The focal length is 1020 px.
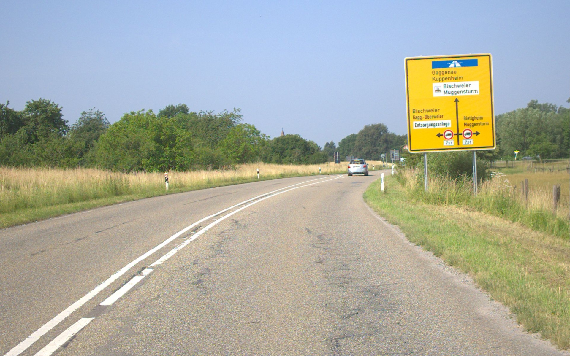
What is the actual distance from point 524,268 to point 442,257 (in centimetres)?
169

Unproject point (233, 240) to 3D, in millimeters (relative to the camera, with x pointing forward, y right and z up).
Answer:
(18717, -918, -1204)

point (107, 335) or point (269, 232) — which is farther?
point (269, 232)

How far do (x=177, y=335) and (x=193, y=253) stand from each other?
7.43 meters

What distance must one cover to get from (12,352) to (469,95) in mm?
30054

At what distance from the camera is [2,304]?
34.7 feet

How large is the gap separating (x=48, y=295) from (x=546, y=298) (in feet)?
17.5

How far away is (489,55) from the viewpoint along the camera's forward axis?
36.4 metres

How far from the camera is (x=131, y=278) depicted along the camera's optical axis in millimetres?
12723

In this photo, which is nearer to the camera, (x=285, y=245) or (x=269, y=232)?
(x=285, y=245)

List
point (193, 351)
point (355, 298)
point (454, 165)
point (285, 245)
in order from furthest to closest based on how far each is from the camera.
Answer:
point (454, 165) → point (285, 245) → point (355, 298) → point (193, 351)

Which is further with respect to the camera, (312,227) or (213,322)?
(312,227)

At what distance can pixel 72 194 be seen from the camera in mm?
35506

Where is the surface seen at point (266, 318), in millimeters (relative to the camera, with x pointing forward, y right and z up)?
(9581, -160, -1347)

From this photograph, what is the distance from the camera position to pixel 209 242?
18.1 m

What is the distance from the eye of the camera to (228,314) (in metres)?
9.86

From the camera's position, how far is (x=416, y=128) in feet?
120

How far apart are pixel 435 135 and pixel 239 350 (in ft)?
95.6

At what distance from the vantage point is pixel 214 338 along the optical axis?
8.61 metres

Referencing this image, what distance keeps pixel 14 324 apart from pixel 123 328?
1.10 m

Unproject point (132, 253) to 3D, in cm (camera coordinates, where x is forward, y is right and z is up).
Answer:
(1607, -238, -125)

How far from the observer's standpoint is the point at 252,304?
1047 centimetres

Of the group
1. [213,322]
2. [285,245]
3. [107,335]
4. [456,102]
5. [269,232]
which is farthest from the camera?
[456,102]
